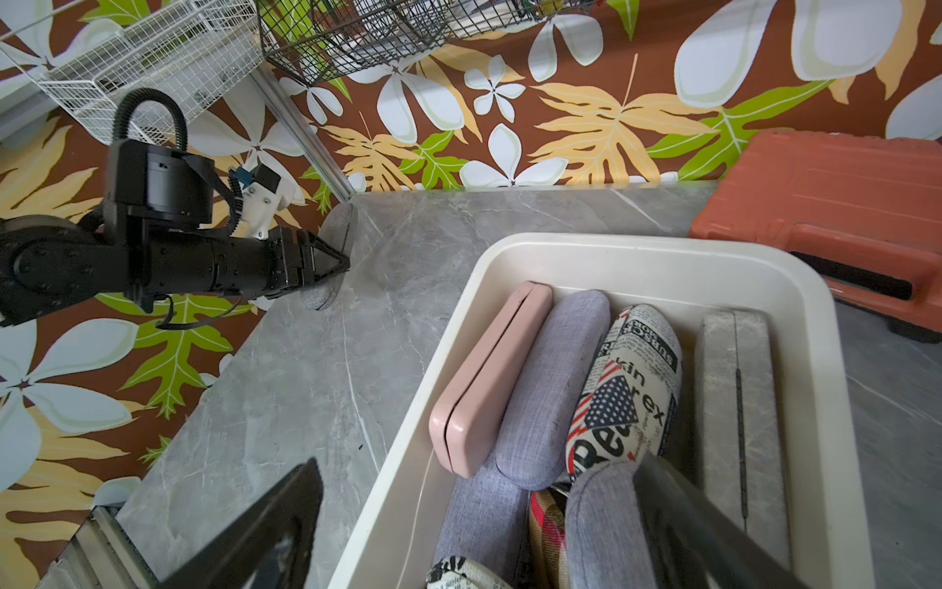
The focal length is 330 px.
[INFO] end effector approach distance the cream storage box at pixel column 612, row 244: 18.3 centimeters.
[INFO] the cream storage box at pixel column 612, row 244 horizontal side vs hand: Right.
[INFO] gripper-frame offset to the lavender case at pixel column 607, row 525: 6.3 centimeters to the right, then 7.0 centimeters down, then 3.0 centimeters forward.
